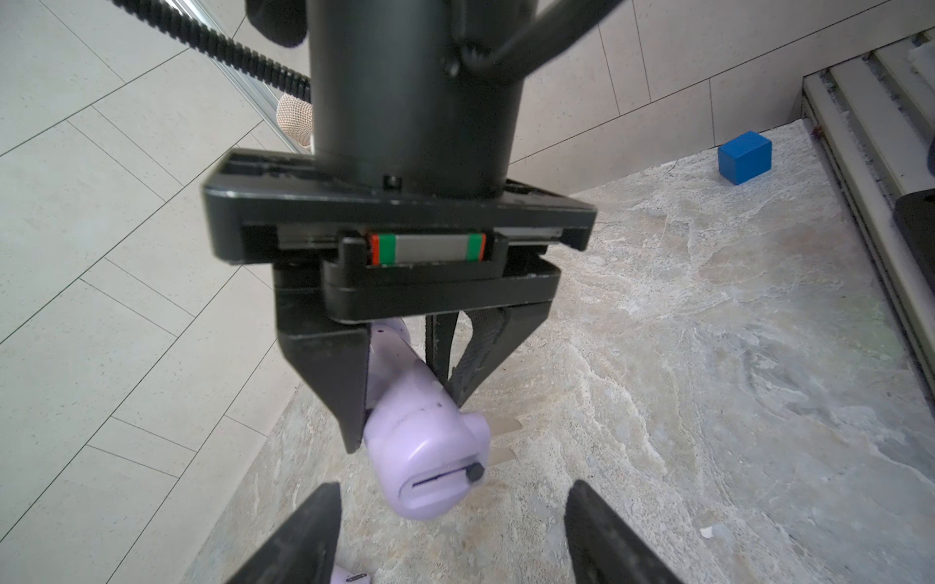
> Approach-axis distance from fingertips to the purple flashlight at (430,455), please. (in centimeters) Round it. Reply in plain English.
To be level with the purple flashlight at (430,455), the gripper must still advance 1 cm.
